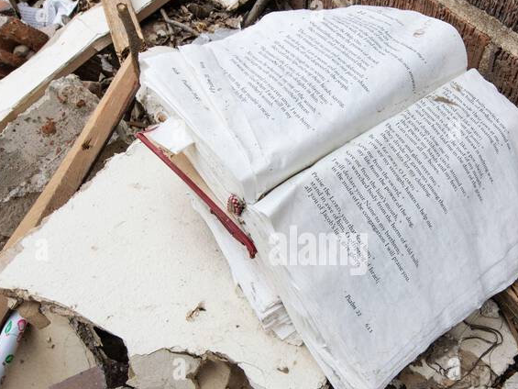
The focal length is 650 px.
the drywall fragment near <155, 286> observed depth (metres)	0.463
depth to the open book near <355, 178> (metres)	0.372
